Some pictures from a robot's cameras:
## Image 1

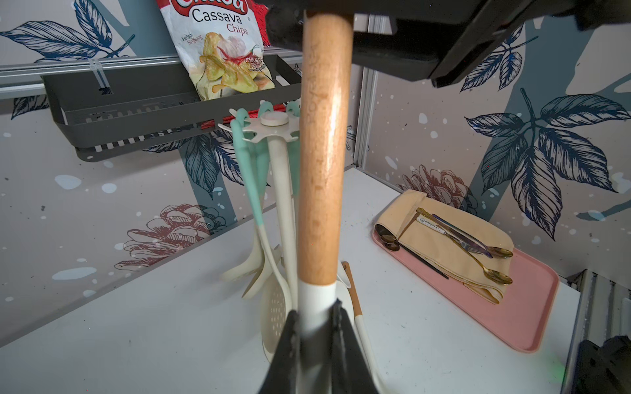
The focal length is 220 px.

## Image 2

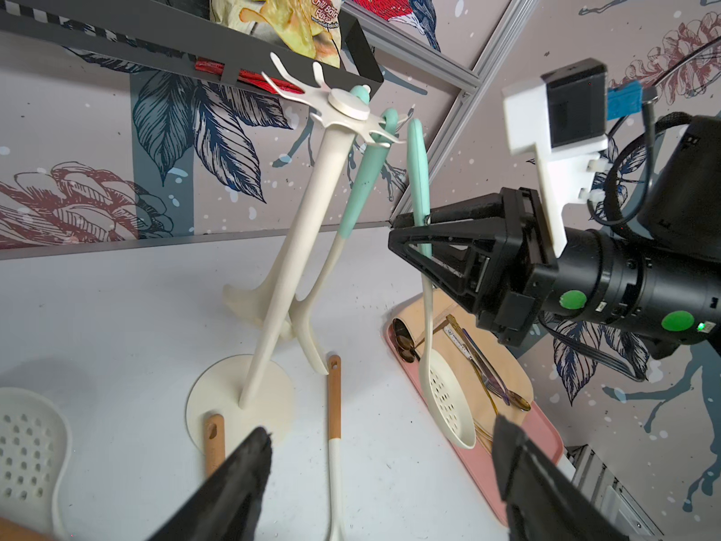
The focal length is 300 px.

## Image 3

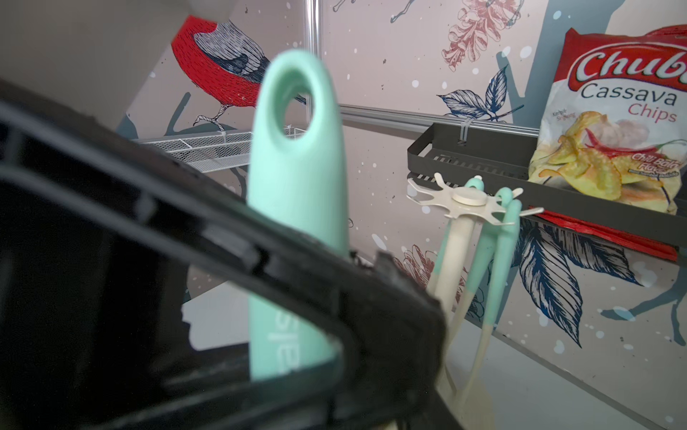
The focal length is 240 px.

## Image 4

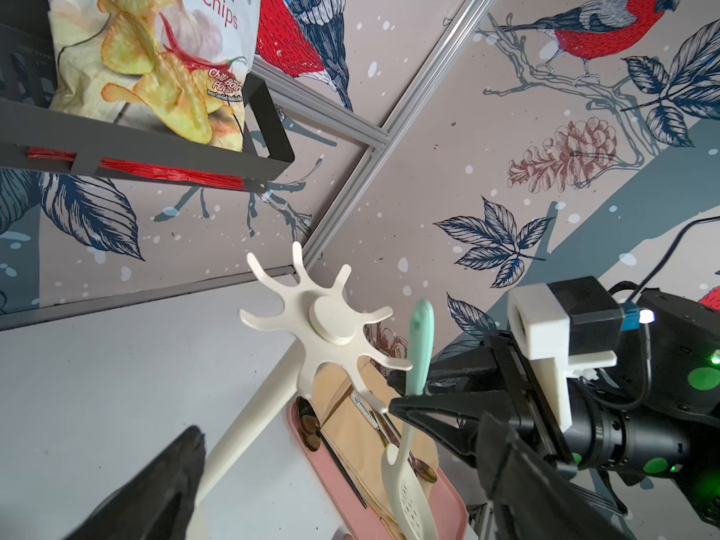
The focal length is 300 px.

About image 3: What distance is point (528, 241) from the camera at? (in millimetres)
517 millimeters
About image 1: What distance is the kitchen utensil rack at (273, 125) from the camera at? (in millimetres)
202 millimeters
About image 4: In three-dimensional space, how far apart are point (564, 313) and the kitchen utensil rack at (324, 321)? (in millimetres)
125 millimeters
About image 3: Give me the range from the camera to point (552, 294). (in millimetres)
513 millimeters
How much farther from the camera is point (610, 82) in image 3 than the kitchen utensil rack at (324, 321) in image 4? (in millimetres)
142 millimeters
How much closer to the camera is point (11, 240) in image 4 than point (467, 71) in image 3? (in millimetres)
129 millimeters
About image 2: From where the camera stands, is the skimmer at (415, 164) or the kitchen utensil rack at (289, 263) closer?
the skimmer
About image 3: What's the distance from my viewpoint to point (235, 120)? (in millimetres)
625 millimeters
